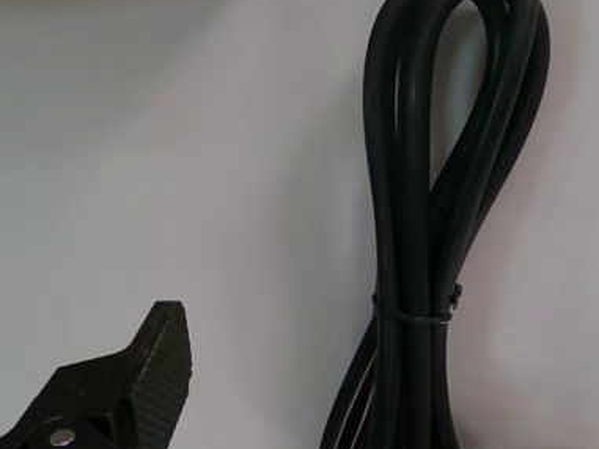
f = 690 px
viewer distance to pixel column 525, row 156 = 17.8 centimeters
measured depth of pixel column 52, row 397 = 12.0 centimeters
Euclidean distance pixel column 52, row 397 to pixel column 378, row 54 = 9.8 centimeters
